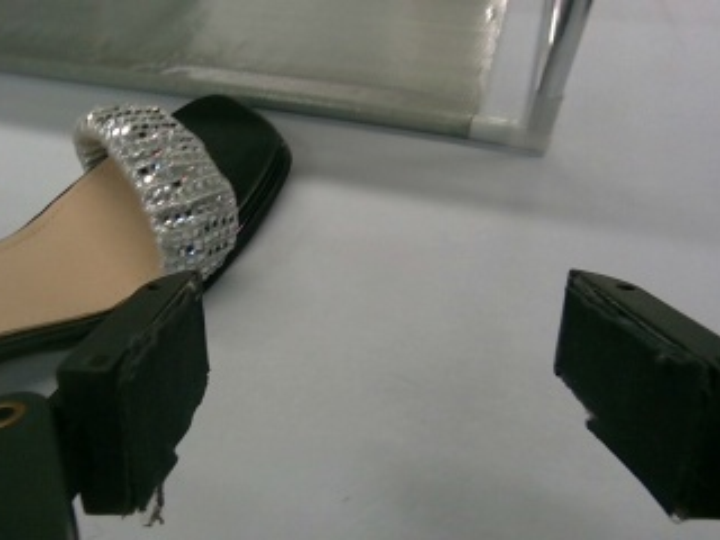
Tell me the distance from the viewpoint to the sparkly strap at (167, 187). Use millimeters. Just the number.
153
Tell me the distance from the viewpoint to point (669, 219). Use millimeters. Just the number.
202
Tell me the distance from the viewpoint to point (10, 169). Use millimeters. Just the number.
236
Tell me the distance from the viewpoint to the sandal at (88, 246). Use millimeters. Just the number.
179
Tell me the distance from the viewpoint to the white table at (403, 280). Use millimeters. Just the number.
187
Tell me the distance from the viewpoint to point (685, 61). Use millimeters. Just the number.
269
Give the depth of point (158, 165) relative to the camera. Use millimeters. Just the number.
155
